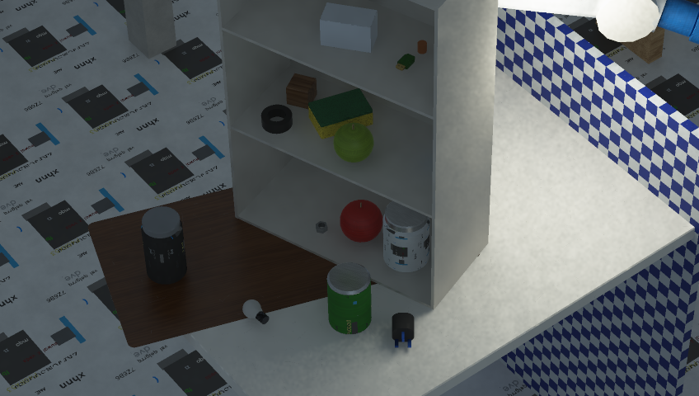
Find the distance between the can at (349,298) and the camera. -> 3.48 metres.
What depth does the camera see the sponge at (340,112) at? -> 3.55 metres.
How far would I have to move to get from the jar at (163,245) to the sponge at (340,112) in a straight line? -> 0.38 metres.
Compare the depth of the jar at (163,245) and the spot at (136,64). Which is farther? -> The spot at (136,64).
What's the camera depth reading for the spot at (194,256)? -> 3.69 metres.
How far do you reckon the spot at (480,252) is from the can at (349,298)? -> 0.31 metres.
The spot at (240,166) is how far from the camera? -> 3.68 metres.
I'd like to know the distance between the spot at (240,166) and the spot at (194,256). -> 0.18 metres.
